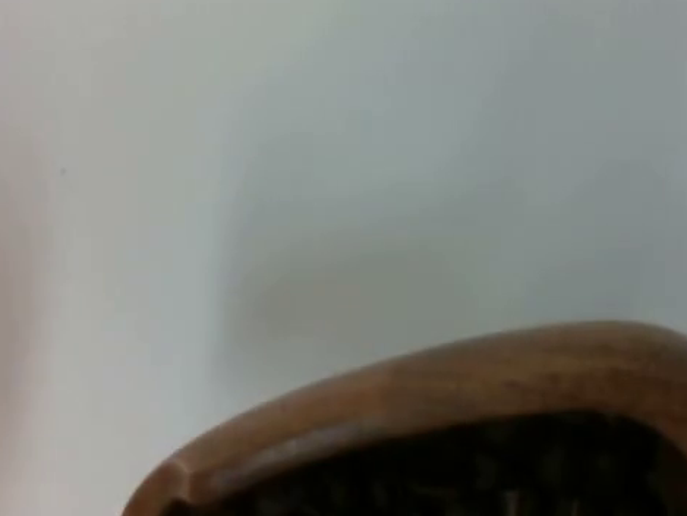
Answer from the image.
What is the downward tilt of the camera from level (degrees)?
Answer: 82
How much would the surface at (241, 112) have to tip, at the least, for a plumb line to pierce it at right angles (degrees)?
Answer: 0
